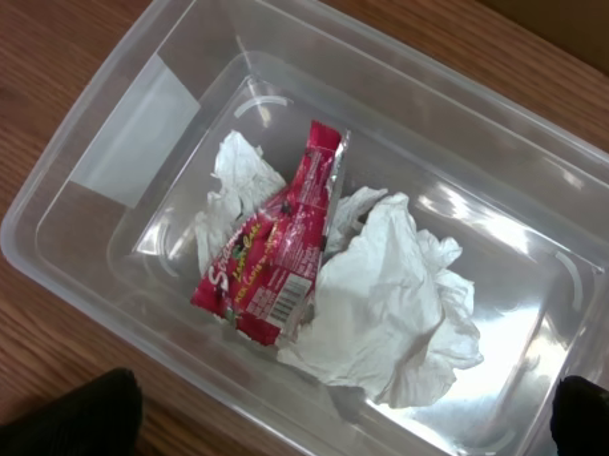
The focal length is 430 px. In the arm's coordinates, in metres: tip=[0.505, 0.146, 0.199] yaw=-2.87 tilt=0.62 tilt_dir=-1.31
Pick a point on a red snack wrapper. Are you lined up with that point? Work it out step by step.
Red snack wrapper: at (257, 286)
Spot straight below the gripper: (342, 342)
Gap right in the image: about -0.052 m
Gap up in the image: about 0.033 m
Image right, in the arm's axes = (cos(yaw), sin(yaw)) = (cos(-2.87), sin(-2.87)) = (-0.963, -0.268)
Image up, in the arm's axes = (-sin(yaw), cos(yaw)) = (0.268, -0.963)
Move = gap right * image right + gap up * image up = -0.052 * (-0.963, -0.268) + 0.033 * (0.268, -0.963) = (0.059, -0.018) m
Goal = tip + move = (0.505, 0.146) + (0.059, -0.018) = (0.564, 0.128) m
Length of the move = sqrt(0.059^2 + (-0.018)^2) = 0.062 m
Lined up (within 0.02 m)? 0.062 >= 0.02, so no
